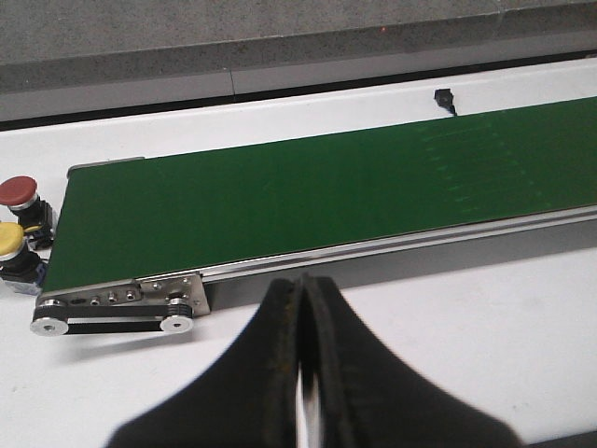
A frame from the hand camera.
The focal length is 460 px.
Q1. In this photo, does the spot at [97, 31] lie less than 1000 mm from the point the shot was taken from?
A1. Yes.

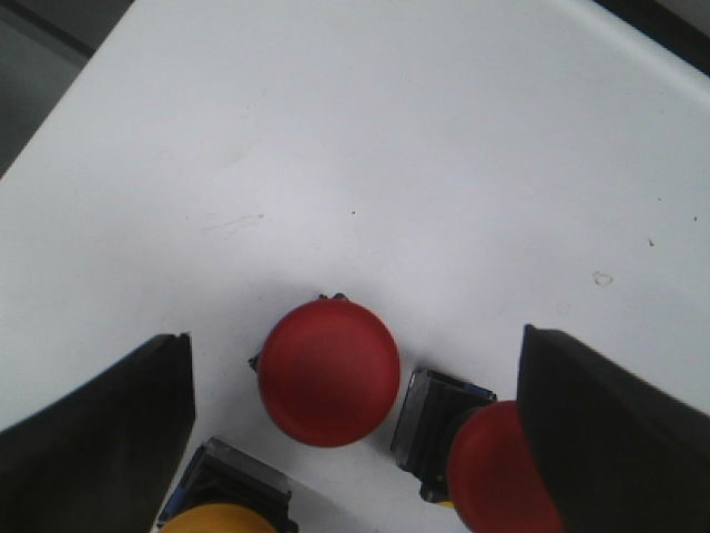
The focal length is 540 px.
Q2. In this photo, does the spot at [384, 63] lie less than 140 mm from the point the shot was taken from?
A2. No.

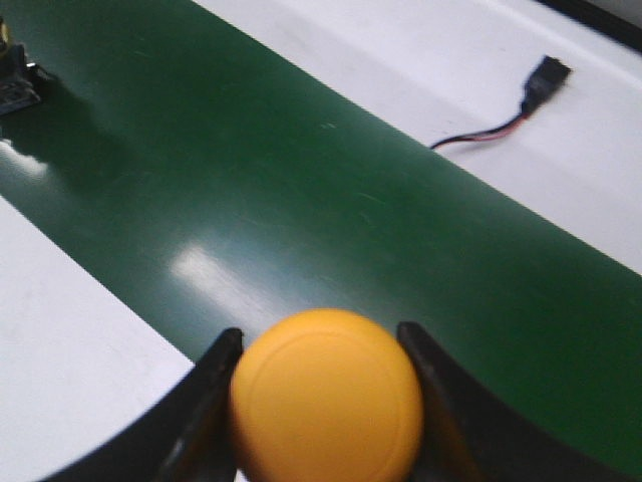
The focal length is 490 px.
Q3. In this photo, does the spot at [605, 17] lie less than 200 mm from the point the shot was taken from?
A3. No.

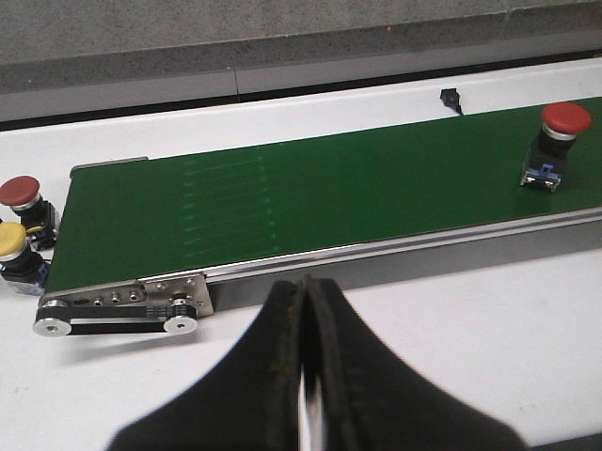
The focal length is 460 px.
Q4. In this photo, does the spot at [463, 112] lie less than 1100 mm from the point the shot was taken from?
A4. Yes.

